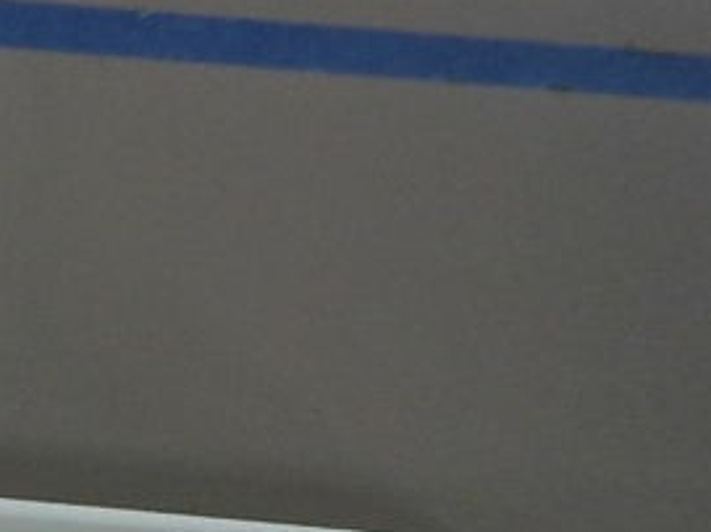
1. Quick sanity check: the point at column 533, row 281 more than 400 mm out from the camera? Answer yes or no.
no
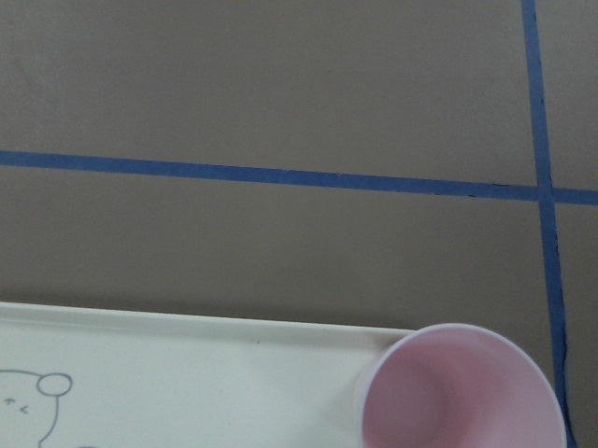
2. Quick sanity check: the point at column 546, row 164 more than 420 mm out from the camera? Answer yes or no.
no
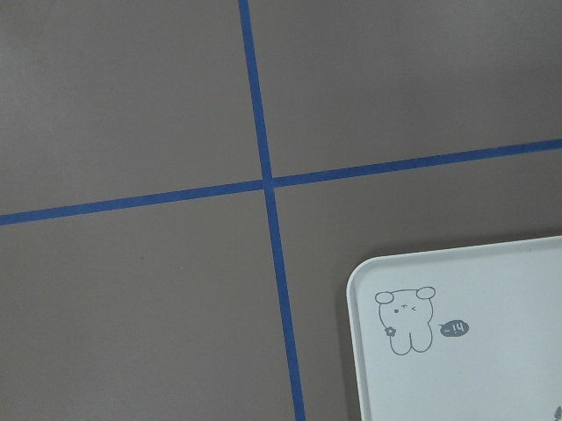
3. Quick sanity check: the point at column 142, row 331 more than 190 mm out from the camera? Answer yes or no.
yes
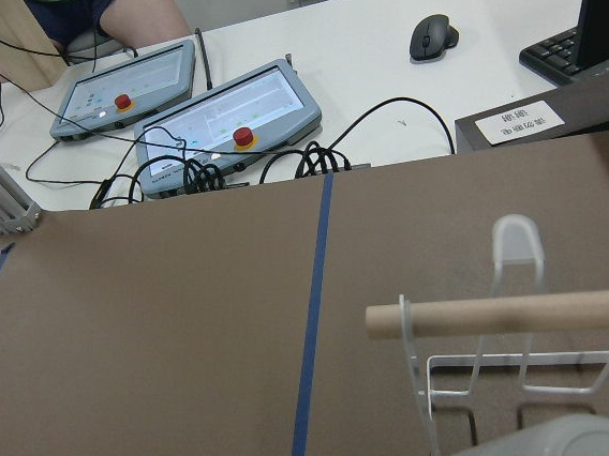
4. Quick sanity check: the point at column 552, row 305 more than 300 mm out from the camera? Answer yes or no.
no
